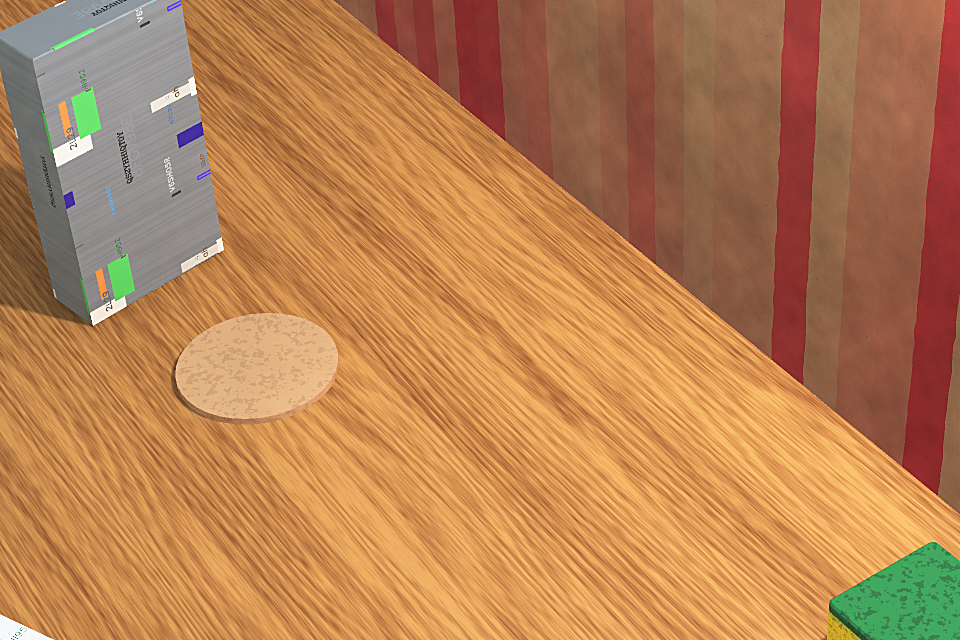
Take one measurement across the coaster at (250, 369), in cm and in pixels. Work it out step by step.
Real span ≈ 8.8 cm
Opposite edges: (177, 384), (337, 352)
Span in pixels = √((337 − 177)² + (384 − 352)²) = 163 px
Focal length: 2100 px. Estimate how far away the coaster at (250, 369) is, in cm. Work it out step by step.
Distance from the camera = focal length × real span ÷ span in pixels = 2100 × 8.8 ÷ 163 = 113.4 cm
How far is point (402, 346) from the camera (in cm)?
114.7
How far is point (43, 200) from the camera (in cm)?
114.2
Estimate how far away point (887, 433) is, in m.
1.50
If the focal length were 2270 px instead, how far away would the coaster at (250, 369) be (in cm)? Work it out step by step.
Distance from the camera = focal length × real span ÷ span in pixels = 2270 × 8.8 ÷ 163 = 122.6 cm
